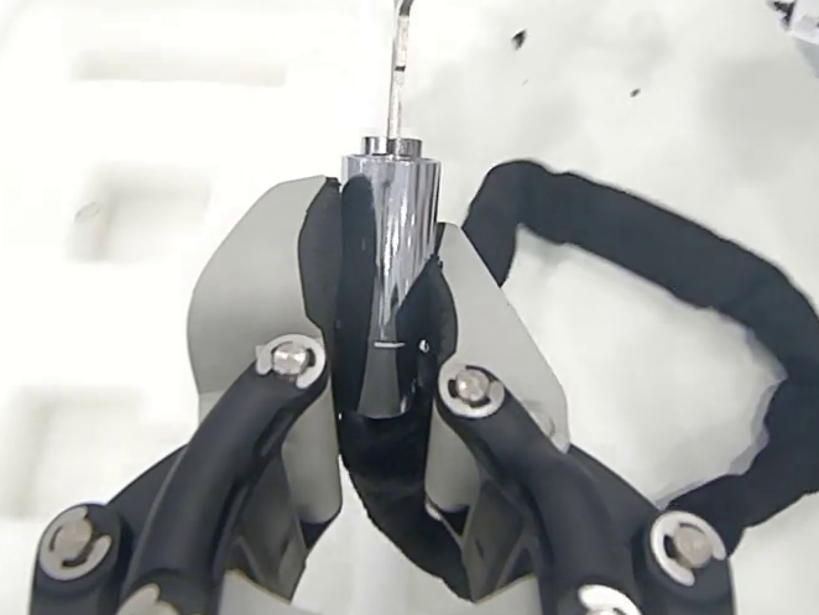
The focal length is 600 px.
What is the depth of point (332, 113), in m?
0.265
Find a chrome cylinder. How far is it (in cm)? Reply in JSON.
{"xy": [387, 183], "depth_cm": 10.9}
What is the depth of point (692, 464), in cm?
22.0
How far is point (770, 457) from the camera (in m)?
0.217
